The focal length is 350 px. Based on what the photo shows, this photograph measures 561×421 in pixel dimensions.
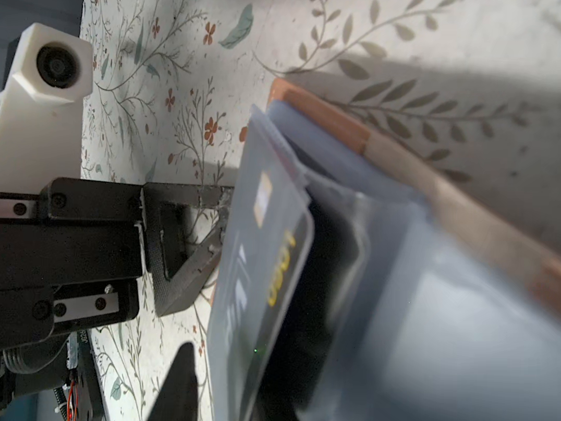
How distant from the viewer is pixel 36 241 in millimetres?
146

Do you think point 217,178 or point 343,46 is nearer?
point 343,46

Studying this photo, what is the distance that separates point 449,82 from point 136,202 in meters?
0.156

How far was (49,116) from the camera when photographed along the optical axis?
164 millimetres

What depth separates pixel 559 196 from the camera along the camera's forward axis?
78 mm

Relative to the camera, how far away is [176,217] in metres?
0.188

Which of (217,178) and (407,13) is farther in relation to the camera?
(217,178)

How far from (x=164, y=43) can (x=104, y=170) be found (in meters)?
0.166

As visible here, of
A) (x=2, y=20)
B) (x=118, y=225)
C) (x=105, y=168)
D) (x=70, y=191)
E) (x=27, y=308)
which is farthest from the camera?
(x=2, y=20)

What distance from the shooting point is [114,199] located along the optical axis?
176 millimetres

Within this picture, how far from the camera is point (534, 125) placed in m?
0.080

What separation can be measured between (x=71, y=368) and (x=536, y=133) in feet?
1.404

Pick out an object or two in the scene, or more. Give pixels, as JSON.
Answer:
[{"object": "glossy black card", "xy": [281, 259]}]

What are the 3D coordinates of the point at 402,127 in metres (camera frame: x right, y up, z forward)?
(0.032, 0.022, 0.100)

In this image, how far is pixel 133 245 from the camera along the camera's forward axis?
18.6 centimetres

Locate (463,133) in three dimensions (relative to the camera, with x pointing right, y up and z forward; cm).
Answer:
(4.2, 1.8, 8.9)

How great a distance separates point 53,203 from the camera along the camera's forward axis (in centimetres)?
15.0

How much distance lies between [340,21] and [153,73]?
0.559 ft
